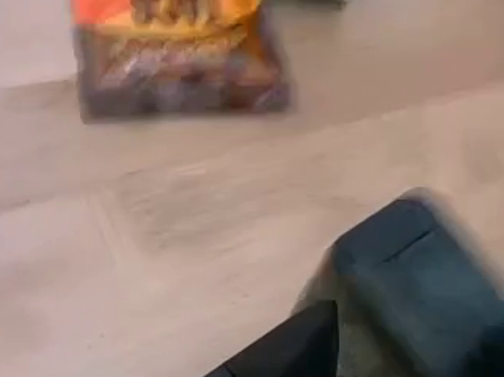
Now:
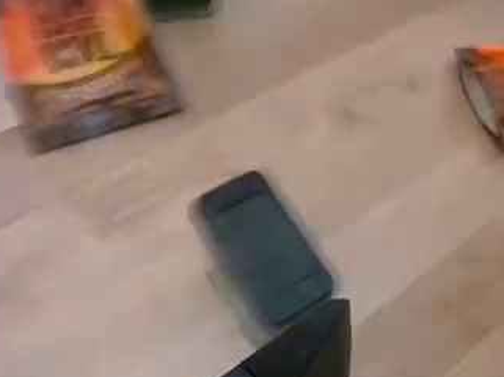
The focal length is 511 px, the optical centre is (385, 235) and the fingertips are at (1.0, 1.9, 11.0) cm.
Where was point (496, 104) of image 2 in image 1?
out of view
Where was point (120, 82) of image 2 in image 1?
[216, 57]
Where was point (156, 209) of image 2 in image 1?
[231, 230]
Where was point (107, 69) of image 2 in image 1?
[207, 37]
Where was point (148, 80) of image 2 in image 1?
[252, 64]
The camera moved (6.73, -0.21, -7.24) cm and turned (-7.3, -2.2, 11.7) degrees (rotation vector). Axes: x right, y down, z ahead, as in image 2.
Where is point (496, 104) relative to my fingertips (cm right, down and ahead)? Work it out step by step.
In image 1: out of view, so can't triangulate
Estimated depth ≈ 31.8 cm
Right of the camera = (x - centre x) · depth / focal length = (496 - 385) · 31.8 / 511 = 6.9 cm
Down from the camera = (y - centre y) · depth / focal length = (104 - 235) · 31.8 / 511 = -8.2 cm
Offset = (right, down, depth) - fingertips = (6.9, -8.2, 31.8) - (1.0, 1.9, 11.0) = (5.9, -10.1, 20.8) cm
Is that point where the fingertips would close? no
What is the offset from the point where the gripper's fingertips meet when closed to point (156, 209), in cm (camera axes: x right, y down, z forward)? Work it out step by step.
In image 1: (231, 230)
Lens distortion: small
With the camera's turn undone = (231, 230) rotated by (7.3, 2.2, -11.7) degrees = (247, 195)
Disparity in x = 247 - 156 = 91 px
Pixels from centre = 247 - 385 = -138 px
Depth = (focal length · move right - pixels from centre · move ahead) / disparity = (511 · 6.73 - (-138) · (-7.24)) / 91 = (3439.03 - 999.12) / 91 = 2439.91 / 91 = 26.8 cm
Right of the camera = (x - centre x) · depth / focal length = (156 - 385) · 26.8 / 511 = -12.0 cm
Down from the camera = (y - centre y) · depth / focal length = (209 - 235) · 26.8 / 511 = -1.4 cm
Offset = (right, down, depth) - fingertips = (-12.0, -1.4, 26.8) - (1.0, 1.9, 11.0) = (-13.0, -3.3, 15.8) cm
Is that point where the fingertips would close? no
